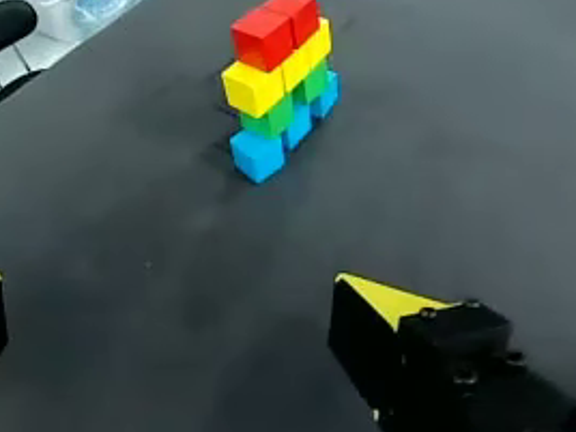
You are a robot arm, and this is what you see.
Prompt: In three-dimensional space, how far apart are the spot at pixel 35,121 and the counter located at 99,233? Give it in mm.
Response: About 191mm.

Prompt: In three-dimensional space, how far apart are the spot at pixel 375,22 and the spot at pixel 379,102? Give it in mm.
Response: About 130mm.

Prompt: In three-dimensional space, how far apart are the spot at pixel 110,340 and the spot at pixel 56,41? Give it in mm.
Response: About 1585mm.

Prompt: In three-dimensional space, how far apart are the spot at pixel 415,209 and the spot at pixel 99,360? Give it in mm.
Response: About 248mm.

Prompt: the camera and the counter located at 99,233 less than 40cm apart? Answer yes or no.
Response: Yes.

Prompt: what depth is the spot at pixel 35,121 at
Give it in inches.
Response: About 17.0in.

